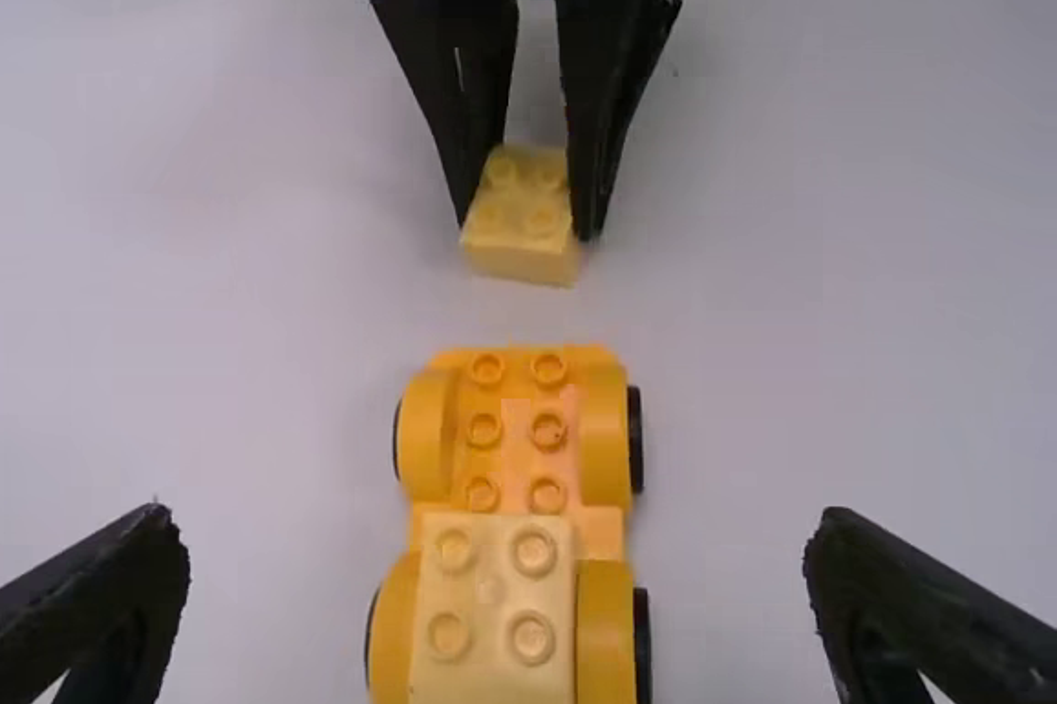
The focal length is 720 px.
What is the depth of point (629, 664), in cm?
13.6
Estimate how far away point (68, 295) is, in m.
0.256
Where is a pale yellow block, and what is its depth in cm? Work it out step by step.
Pixel: (494, 602)
Edges: (416, 616), (573, 616)
Size in pixels = 573 − 416 = 157 px
Actual size ≈ 3.1 cm
Depth = focal length × actual size ÷ size in pixels = 720 × 3.1 ÷ 157 = 14.2 cm
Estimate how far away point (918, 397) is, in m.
0.184
